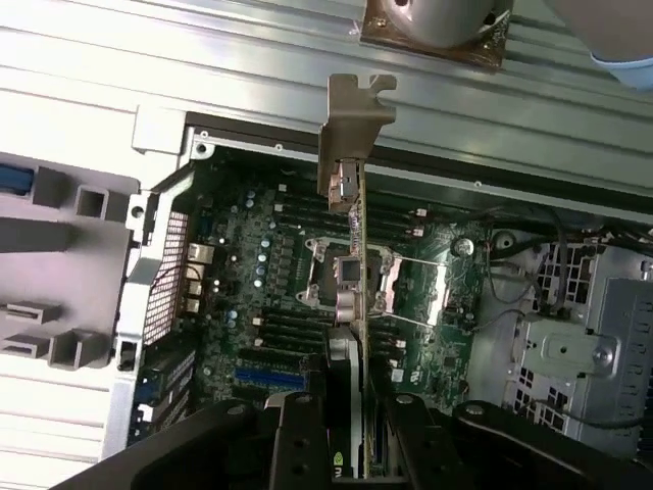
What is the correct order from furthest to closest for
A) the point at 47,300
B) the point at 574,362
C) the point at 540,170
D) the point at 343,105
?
the point at 540,170 → the point at 47,300 → the point at 574,362 → the point at 343,105

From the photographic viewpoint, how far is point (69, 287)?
42.5 cm

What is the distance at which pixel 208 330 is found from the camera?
0.418 meters

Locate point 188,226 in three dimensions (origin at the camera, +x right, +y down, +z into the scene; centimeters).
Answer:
(-13.0, -2.3, 38.0)

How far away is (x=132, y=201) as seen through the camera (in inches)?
11.03

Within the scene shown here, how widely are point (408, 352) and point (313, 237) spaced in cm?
16.0

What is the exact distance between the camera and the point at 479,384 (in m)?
0.447

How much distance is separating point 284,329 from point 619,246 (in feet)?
1.077

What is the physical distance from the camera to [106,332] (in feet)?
1.402

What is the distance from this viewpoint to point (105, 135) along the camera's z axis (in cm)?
42.9

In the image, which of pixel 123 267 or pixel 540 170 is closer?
pixel 123 267

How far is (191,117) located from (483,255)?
0.322 metres

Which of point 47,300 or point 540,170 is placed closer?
point 47,300

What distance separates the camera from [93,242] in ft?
1.395

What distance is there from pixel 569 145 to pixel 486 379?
0.937ft

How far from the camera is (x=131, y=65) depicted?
0.429 metres

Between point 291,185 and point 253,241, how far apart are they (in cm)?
7.0

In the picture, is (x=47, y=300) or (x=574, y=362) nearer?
(x=574, y=362)

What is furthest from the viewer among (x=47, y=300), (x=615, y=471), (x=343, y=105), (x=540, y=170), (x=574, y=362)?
(x=540, y=170)

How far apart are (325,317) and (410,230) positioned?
0.127m

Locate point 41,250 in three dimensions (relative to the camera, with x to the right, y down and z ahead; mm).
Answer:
(-274, 0, 383)

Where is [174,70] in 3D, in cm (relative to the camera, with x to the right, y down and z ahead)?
(-16.3, -19.4, 43.1)

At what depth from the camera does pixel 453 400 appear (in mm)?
434
